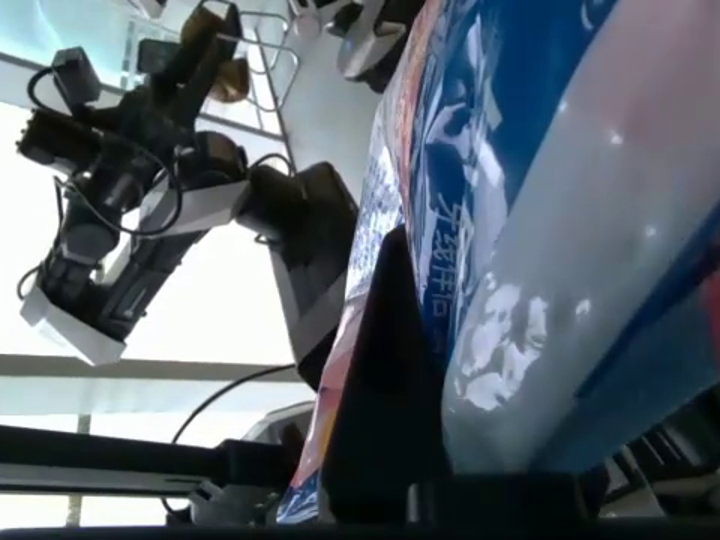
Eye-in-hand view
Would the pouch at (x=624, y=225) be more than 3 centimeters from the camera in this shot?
yes
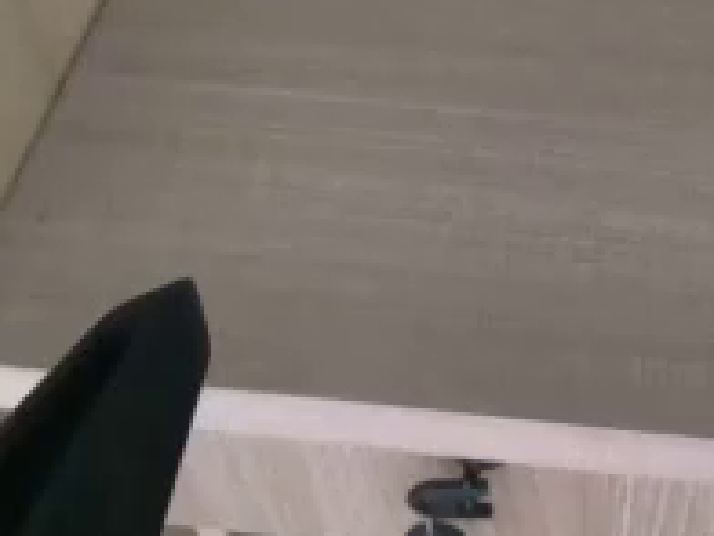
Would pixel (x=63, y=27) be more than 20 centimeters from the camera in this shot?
yes
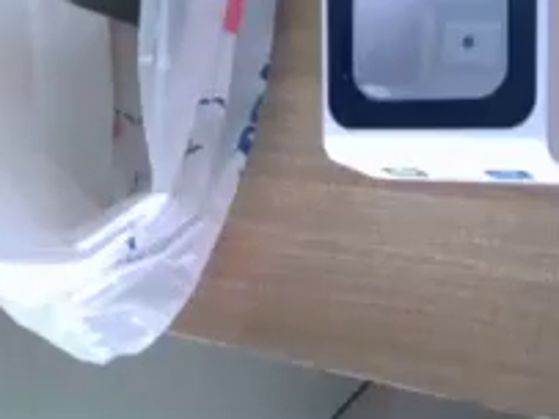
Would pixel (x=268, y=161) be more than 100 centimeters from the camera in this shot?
no
